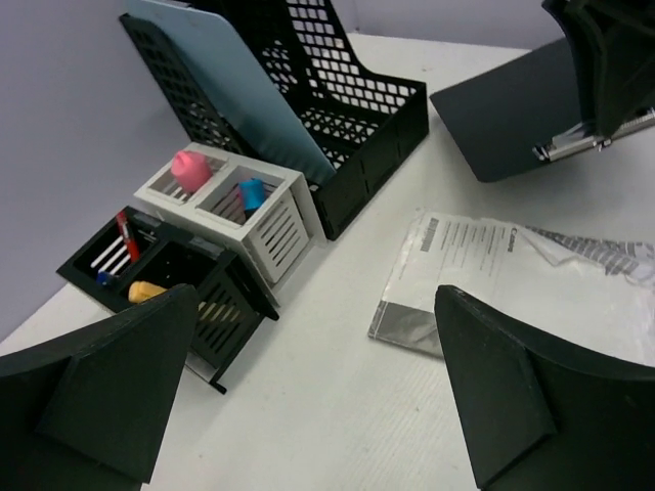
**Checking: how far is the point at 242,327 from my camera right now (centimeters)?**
44.0 cm

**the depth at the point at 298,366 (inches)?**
17.1 in

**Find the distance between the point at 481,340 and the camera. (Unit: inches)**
4.2 in

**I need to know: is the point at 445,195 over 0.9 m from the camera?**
no

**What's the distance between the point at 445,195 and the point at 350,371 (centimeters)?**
27.0 cm

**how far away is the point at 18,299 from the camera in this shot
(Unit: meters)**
0.556 m

